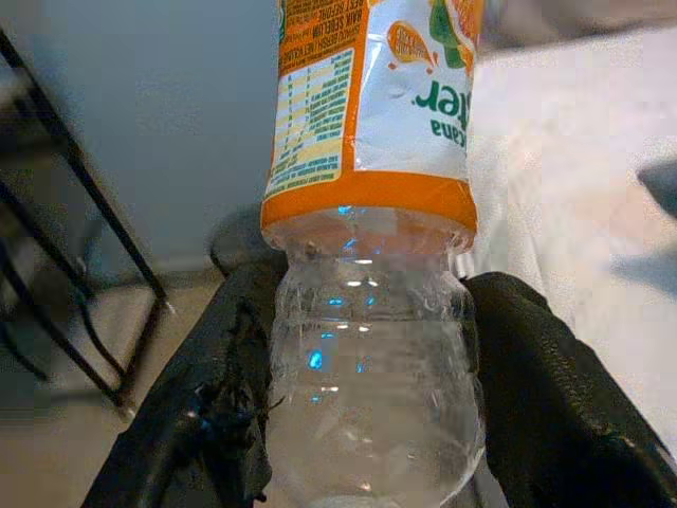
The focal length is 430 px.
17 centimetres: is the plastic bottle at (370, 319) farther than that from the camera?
Nope.

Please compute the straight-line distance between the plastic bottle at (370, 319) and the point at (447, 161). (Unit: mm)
~33 millimetres.

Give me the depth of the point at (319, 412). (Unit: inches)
~3.1 inches.

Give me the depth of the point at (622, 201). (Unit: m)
~0.377 metres.

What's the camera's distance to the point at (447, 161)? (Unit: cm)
~8.2 centimetres.

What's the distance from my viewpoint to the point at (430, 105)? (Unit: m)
~0.082 metres.

